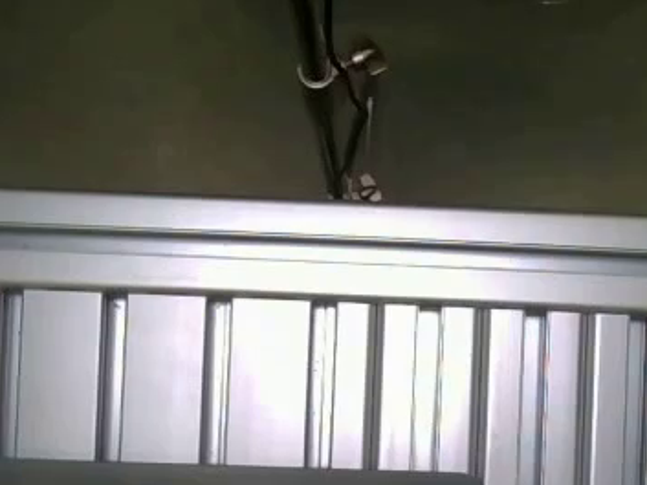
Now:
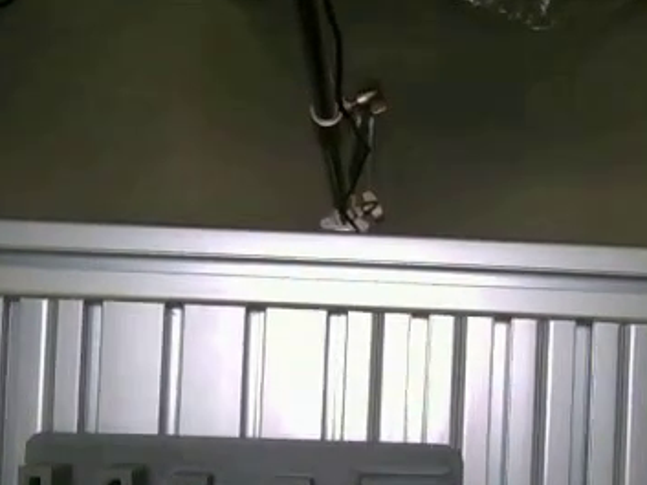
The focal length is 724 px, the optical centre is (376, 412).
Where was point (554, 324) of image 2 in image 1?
[601, 318]
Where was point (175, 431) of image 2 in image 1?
[116, 453]
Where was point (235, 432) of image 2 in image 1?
[193, 456]
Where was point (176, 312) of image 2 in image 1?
[119, 303]
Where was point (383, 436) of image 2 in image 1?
[383, 462]
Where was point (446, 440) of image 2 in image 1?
[463, 466]
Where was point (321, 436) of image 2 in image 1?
[304, 461]
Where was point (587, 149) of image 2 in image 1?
[601, 133]
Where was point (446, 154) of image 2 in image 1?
[450, 139]
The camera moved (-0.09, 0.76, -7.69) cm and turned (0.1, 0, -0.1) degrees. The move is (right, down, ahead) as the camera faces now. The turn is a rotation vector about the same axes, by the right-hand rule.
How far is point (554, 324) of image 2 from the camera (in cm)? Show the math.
Same point in image 1: (601, 318)
Lens distortion: small
Without the rotation = (601, 318) rotated by (-0.1, 0, 0.1) degrees = (601, 320)
Disparity in x = 601 - 554 = 47 px
Pixels from centre = 601 - 376 = 225 px
Depth = (focal length · move right - pixels from centre · move ahead) / disparity = (724 · (-0.09) - 225 · (-7.69)) / 47 = (-65.16 - (-1730.25)) / 47 = 1665.09 / 47 = 35.4 cm
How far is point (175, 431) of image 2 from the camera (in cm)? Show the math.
Same point in image 1: (116, 453)
Lens distortion: small
Without the rotation = (116, 453) rotated by (-0.1, 0, 0.1) degrees = (116, 454)
Disparity in x = 116 - 175 = -59 px
Pixels from centre = 116 - 376 = -260 px
Depth = (focal length · move right - pixels from centre · move ahead) / disparity = (724 · (-0.09) - (-260) · (-7.69)) / (-59) = (-65.16 - 1999.4) / (-59) = -2064.56 / (-59) = 35.0 cm
